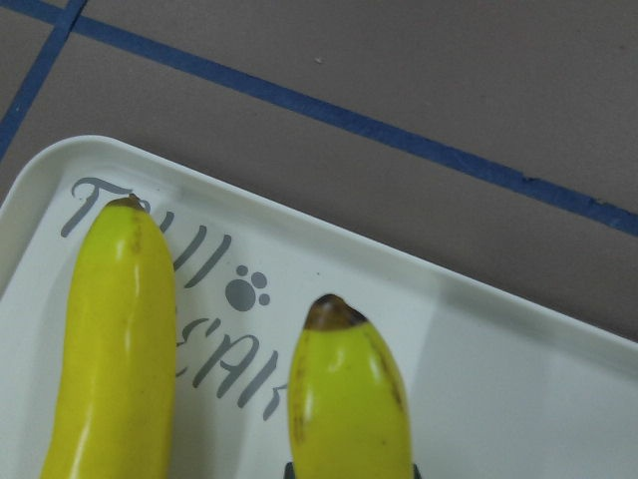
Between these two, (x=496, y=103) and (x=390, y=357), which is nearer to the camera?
(x=390, y=357)

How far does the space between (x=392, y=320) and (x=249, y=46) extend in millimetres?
146

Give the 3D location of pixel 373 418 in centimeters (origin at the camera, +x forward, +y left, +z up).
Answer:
(11.8, -1.4, -4.5)

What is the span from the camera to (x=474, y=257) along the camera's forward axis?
199 mm

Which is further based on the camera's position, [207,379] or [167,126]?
[167,126]

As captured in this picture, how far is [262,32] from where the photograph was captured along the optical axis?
0.225 meters

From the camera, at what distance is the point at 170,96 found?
221 mm

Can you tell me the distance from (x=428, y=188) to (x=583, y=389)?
10.3cm

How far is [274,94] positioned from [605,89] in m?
0.152

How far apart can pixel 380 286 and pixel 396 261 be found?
0.043 feet

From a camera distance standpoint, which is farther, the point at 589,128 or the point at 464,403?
the point at 589,128

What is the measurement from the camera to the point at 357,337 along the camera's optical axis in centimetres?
12.1

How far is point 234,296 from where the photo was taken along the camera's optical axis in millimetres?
200

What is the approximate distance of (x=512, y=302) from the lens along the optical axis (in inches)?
7.36

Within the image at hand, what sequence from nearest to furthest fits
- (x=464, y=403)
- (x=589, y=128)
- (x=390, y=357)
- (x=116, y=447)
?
(x=390, y=357) → (x=116, y=447) → (x=464, y=403) → (x=589, y=128)

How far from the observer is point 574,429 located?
0.182m

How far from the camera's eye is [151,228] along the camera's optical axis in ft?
0.600

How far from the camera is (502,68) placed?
0.215m

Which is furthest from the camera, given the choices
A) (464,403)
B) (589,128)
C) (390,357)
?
(589,128)

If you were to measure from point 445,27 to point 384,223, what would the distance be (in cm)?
10.0

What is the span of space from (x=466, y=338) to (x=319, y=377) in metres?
0.094

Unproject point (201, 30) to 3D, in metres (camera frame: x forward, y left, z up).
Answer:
(0.227, 0.058, 0.104)

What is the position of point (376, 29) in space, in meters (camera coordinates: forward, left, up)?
(0.222, -0.027, 0.102)
